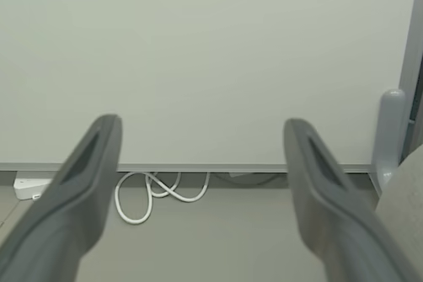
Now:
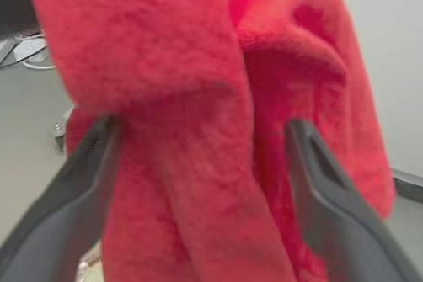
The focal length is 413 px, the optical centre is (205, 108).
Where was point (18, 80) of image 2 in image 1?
out of view
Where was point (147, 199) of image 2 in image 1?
moved
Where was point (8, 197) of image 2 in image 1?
out of view
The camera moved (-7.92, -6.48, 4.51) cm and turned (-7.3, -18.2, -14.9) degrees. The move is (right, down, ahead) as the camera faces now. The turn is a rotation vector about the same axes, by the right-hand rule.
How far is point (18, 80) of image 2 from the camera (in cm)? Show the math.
Same point in image 1: out of view, so can't triangulate
Depth by eye ≈ 115.9 cm
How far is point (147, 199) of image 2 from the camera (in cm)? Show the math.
Same point in image 1: it moved, so can't triangulate
Depth by eye ≈ 11.7 cm
